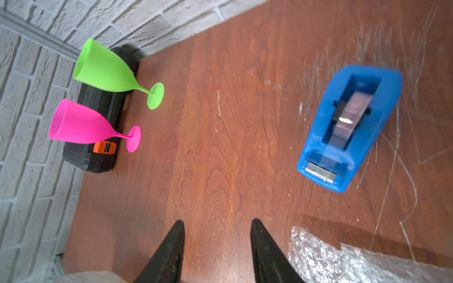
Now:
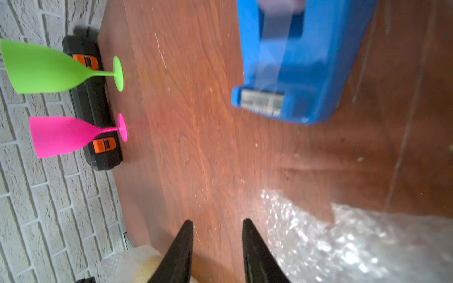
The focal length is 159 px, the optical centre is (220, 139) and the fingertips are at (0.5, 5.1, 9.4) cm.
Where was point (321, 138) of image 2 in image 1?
[337, 202]
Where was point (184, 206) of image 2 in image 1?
[192, 231]
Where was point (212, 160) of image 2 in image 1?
[243, 196]
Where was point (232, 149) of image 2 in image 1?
[267, 192]
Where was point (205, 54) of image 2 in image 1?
[262, 124]
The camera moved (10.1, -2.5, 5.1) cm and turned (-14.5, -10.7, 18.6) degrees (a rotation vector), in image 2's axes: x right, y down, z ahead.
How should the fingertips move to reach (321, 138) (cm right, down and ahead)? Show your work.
In image 1: (337, 202)
Lens distortion: small
Corrected for the turn = (337, 202) rotated by (14.5, 10.7, -18.6) degrees = (394, 116)
Shift in x = 394 - 321 = 73 px
Pixels from centre = 394 - 220 = 174 px
Depth = (focal length * move right - pixels from centre * move ahead) / shift = (159 * 10.1 - 174 * 5.1) / 73 = (1605.9 - 887.4) / 73 = 718.5 / 73 = 9.8 cm
Right of the camera = (x - centre x) * depth / focal length = (321 - 220) * 9.8 / 159 = 6.2 cm
Down from the camera = (y - centre y) * depth / focal length = (138 - 139) * 9.8 / 159 = -0.1 cm
From the fingertips = (right, down, depth) - fingertips = (6.2, -0.1, 9.8) - (0.5, 5.1, 9.4) = (5.7, -5.2, 0.4) cm
Would closing now pinch that exact spot? no
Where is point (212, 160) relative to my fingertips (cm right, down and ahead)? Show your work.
In image 1: (243, 196)
Lens distortion: small
Corrected for the turn = (243, 196) rotated by (14.5, 10.7, -18.6) degrees = (283, 141)
Shift in x = 283 - 212 = 71 px
Pixels from centre = 283 - 220 = 63 px
Depth = (focal length * move right - pixels from centre * move ahead) / shift = (159 * 10.1 - 63 * 5.1) / 71 = (1605.9 - 321.3) / 71 = 1284.6 / 71 = 18.1 cm
Right of the camera = (x - centre x) * depth / focal length = (212 - 220) * 18.1 / 159 = -0.9 cm
Down from the camera = (y - centre y) * depth / focal length = (160 - 139) * 18.1 / 159 = 2.4 cm
From the fingertips = (right, down, depth) - fingertips = (-0.9, 2.4, 18.1) - (0.5, 5.1, 9.4) = (-1.4, -2.7, 8.7) cm
Would closing now pinch that exact spot? no
